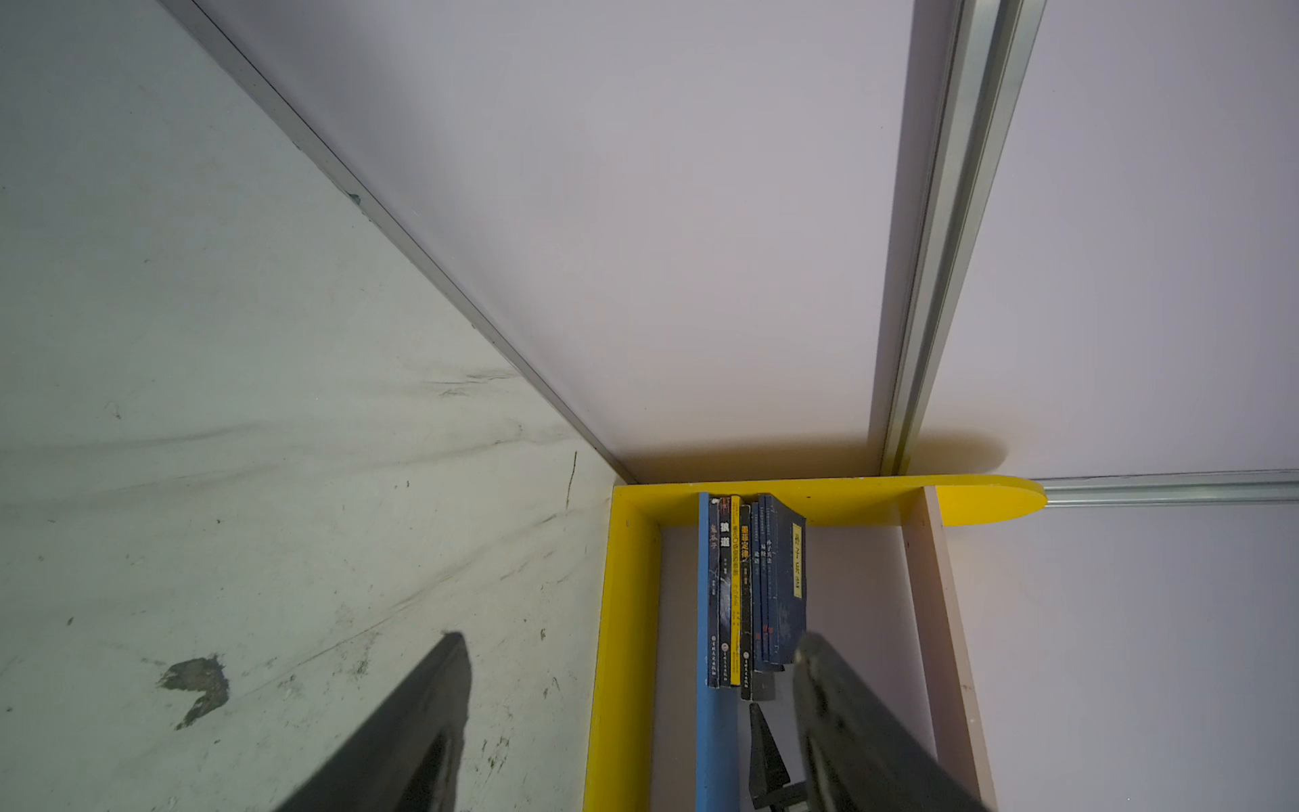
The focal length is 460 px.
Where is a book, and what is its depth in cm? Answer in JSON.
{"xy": [714, 500], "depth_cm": 62.5}
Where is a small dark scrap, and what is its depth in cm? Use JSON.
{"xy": [196, 674], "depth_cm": 21.8}
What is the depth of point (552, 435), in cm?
53.4
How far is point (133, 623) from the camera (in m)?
0.200
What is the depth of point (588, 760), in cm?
54.5
